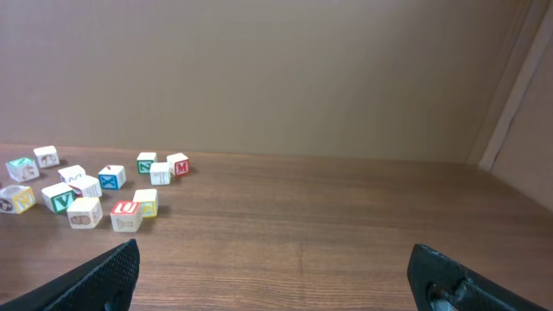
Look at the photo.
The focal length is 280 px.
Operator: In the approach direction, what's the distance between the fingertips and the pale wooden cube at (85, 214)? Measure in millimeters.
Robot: 229 millimetres
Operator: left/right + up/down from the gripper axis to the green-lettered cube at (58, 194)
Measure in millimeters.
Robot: 309 millimetres left and 145 millimetres down
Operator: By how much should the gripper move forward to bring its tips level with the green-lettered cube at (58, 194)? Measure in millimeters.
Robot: 262 millimetres
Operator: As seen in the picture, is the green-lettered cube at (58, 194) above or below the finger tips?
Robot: above
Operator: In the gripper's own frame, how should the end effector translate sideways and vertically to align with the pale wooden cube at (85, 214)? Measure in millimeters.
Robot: 252 millimetres left and 155 millimetres down
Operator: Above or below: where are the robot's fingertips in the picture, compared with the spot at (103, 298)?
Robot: above
